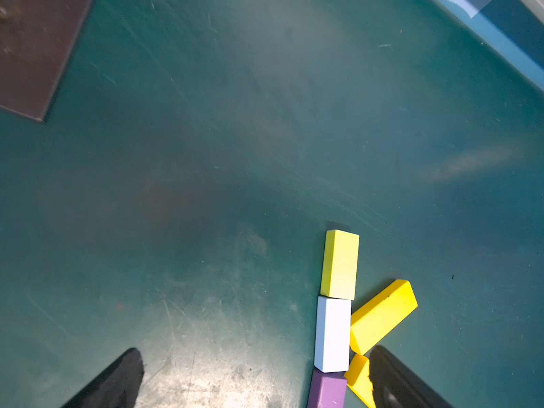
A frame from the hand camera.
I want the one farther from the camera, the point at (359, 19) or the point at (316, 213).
Measured from the camera, the farther of the point at (359, 19) and the point at (316, 213) is the point at (359, 19).

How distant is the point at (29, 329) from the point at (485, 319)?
The distance from the point at (485, 319) to the point at (29, 329) is 48.2 centimetres.

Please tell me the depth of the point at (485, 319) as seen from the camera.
The distance between the camera and the point at (485, 319) comes out to 31.9 centimetres.

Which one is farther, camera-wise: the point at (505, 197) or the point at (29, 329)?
From the camera's viewpoint, the farther of the point at (505, 197) and the point at (29, 329) is the point at (505, 197).

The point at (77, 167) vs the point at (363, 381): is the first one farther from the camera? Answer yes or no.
No.

